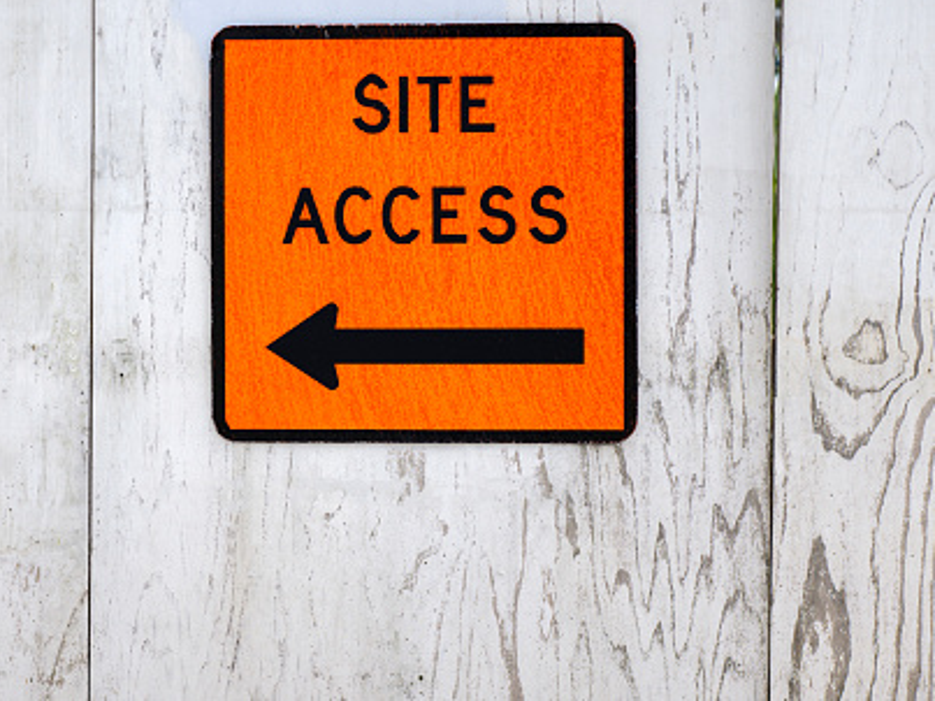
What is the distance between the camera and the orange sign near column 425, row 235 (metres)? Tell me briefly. Somewhere near 1.94 m.
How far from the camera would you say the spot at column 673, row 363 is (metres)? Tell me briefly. 1.97 m.
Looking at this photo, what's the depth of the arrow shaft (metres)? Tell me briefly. About 1.94 m.
